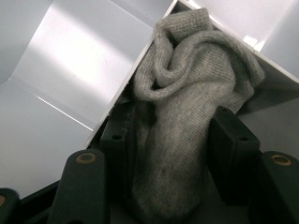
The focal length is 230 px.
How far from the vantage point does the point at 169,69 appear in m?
0.081

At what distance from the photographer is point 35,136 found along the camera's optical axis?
102 mm

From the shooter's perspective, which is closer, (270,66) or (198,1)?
(270,66)

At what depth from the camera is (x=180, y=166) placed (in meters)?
0.087

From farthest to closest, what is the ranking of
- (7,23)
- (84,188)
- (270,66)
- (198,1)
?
(198,1)
(7,23)
(270,66)
(84,188)

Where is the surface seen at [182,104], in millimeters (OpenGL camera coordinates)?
(12, 3, -83)

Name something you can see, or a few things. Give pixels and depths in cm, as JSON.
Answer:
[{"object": "rolled grey sock", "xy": [186, 107], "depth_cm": 8.2}]

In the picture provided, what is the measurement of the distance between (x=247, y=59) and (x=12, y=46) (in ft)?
0.365

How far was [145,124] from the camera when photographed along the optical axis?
92 millimetres

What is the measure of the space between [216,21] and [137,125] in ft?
0.265

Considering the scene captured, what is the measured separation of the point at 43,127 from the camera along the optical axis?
0.113 metres

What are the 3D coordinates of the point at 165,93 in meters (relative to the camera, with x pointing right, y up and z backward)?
(0.006, 0.006, -0.081)

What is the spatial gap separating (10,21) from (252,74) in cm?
10.6

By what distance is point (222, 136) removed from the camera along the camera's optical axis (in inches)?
2.90

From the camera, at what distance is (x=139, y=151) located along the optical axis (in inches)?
3.56

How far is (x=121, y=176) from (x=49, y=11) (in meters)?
0.105

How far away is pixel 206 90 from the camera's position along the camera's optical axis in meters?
0.082

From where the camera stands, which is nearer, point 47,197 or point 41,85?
point 47,197
